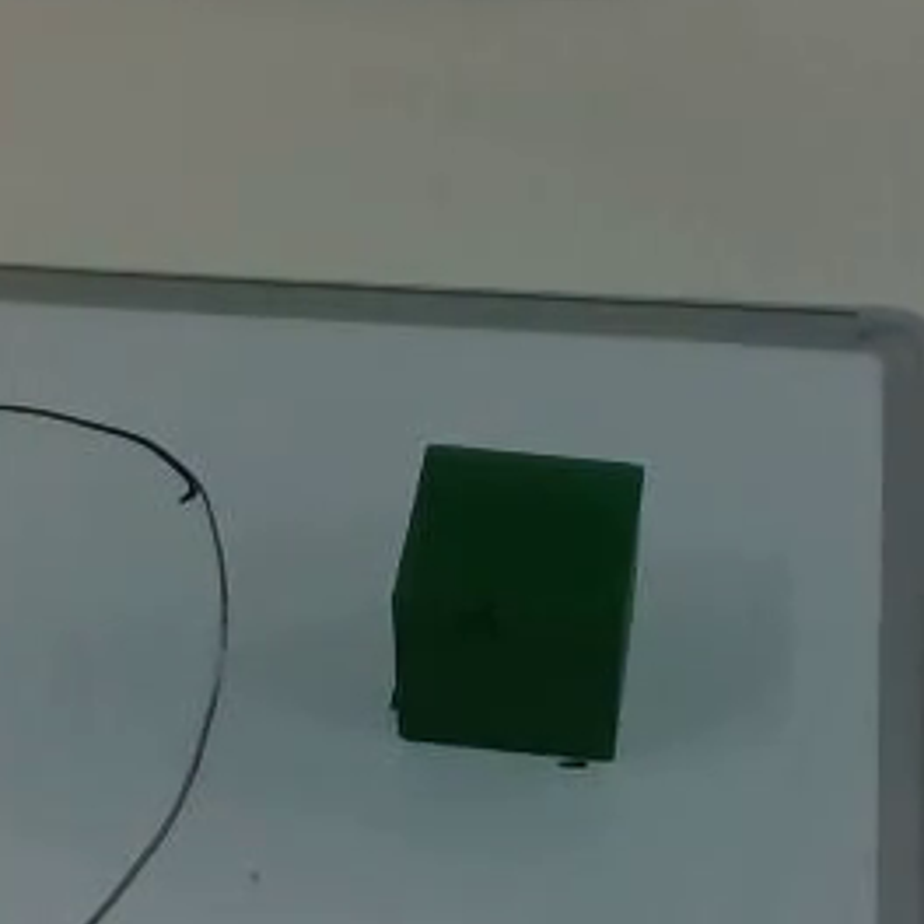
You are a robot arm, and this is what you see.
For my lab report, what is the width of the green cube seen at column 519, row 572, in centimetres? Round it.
Approx. 5 centimetres.
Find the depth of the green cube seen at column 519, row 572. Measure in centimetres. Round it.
Approx. 45 centimetres.
